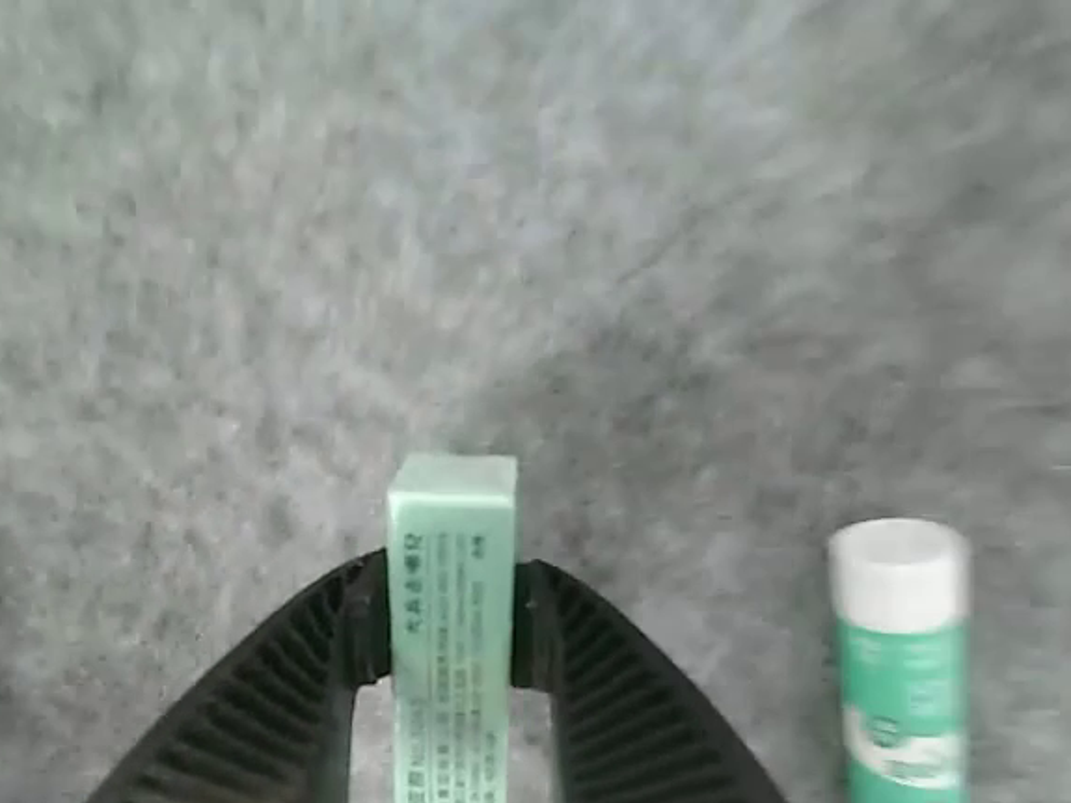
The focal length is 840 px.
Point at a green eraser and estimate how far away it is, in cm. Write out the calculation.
Location: (451, 690)
Opposite edges: (393, 667), (509, 669)
Size in the image = sqrt((509 - 393)^2 + (669 - 667)^2) = 116 px
Actual size ≈ 1.7 cm
Distance = focal length * actual size / size in the image = 840 * 1.7 / 116 = 12.3 cm
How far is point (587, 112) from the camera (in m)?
0.131
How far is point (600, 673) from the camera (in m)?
0.104
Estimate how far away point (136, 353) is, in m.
0.139
